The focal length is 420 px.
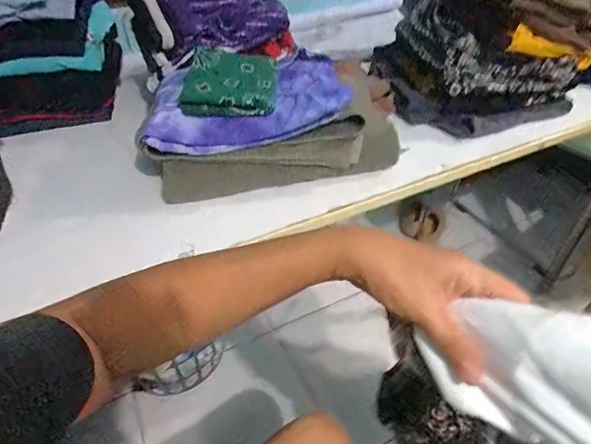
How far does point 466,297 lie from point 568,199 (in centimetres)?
143.0

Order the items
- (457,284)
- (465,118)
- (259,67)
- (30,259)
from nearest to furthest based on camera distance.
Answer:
1. (457,284)
2. (30,259)
3. (259,67)
4. (465,118)

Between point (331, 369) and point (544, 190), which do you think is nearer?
point (331, 369)

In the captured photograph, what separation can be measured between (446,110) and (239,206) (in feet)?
1.159

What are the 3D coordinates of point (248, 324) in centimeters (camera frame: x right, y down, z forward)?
(-12.7, 27.7, 113.7)

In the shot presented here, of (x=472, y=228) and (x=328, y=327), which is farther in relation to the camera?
(x=472, y=228)

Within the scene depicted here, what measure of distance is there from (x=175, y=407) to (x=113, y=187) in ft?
1.860

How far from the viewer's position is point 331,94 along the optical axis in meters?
0.502

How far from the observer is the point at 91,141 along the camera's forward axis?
2.384ft

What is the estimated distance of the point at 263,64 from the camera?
1.879 feet

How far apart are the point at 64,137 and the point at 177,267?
1.644 feet

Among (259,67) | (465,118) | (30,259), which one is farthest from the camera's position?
(465,118)

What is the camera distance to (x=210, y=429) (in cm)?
94.3

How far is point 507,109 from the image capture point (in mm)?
653

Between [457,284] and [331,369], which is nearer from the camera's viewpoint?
[457,284]

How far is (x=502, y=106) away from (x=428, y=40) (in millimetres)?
154

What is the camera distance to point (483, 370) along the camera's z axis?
0.246 metres

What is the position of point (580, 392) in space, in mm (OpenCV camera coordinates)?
(144, 86, 213)

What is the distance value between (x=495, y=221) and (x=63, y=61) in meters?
1.454

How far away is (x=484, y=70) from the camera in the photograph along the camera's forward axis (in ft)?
2.034

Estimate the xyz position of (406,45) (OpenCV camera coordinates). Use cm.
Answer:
(18.8, -29.9, 71.6)

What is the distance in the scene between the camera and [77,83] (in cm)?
64.4

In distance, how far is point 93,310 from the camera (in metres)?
0.295
